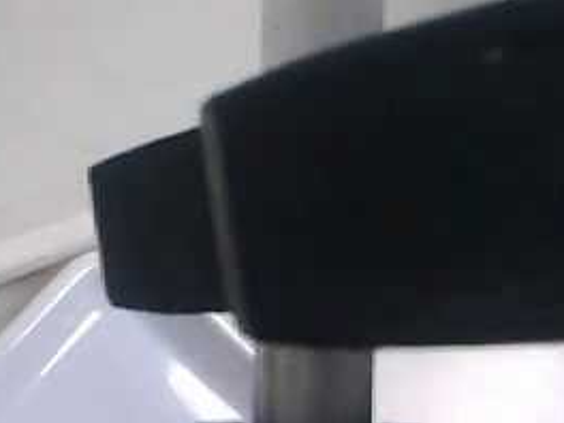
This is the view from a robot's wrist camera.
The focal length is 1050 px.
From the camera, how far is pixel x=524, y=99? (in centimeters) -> Around 7.9 centimeters.
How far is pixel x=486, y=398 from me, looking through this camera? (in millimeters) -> Around 463 millimeters.
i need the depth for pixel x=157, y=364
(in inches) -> Around 14.6 inches.
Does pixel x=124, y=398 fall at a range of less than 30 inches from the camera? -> Yep.
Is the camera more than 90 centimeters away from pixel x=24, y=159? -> Nope.
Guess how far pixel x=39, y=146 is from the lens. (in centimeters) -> Around 39.0 centimeters.
